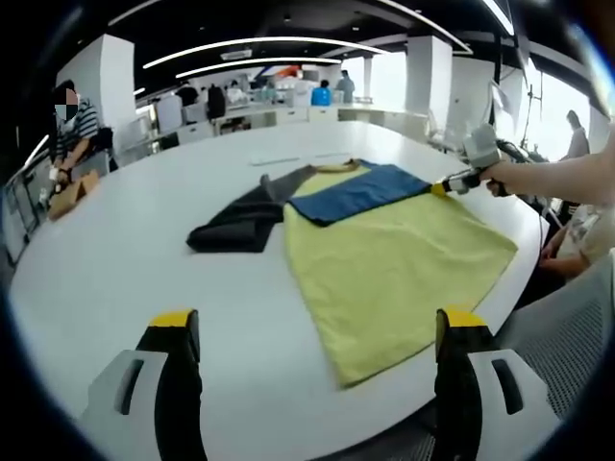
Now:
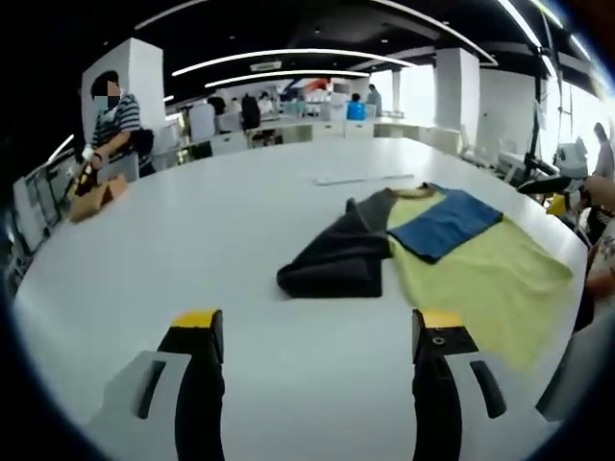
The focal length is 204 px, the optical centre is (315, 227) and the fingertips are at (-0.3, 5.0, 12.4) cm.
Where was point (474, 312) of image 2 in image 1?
[357, 271]
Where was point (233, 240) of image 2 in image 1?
[173, 214]
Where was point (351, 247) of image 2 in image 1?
[251, 212]
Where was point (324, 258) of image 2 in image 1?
[224, 221]
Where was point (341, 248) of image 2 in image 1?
[243, 213]
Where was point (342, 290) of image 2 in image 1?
[233, 246]
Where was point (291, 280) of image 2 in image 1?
[196, 238]
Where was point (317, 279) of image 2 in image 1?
[215, 237]
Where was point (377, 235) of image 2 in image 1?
[277, 203]
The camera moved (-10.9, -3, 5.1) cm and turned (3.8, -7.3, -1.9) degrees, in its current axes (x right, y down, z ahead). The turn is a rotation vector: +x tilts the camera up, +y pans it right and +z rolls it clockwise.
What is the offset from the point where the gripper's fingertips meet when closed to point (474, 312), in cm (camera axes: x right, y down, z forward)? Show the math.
Match in image 1: (357, 271)
Lens distortion: too large to triangulate
Depth by eye ≈ 16.8 cm
Right of the camera ≈ 18.4 cm
Down from the camera ≈ 10.0 cm
From the fingertips = (right, down, depth) − fingertips = (18.4, 10.0, 16.8) − (-0.3, 5.0, 12.4) = (18.7, 5.0, 4.4) cm
Is that point where the fingertips would close? no
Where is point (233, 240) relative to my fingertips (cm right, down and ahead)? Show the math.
Match in image 1: (173, 214)
Lens distortion: too large to triangulate
Depth by eye ≈ 31.6 cm
Right of the camera ≈ -13.7 cm
Down from the camera ≈ 2.2 cm
From the fingertips = (right, down, depth) − fingertips = (-13.7, 2.2, 31.6) − (-0.3, 5.0, 12.4) = (-13.4, -2.8, 19.2) cm
Is that point where the fingertips would close? no
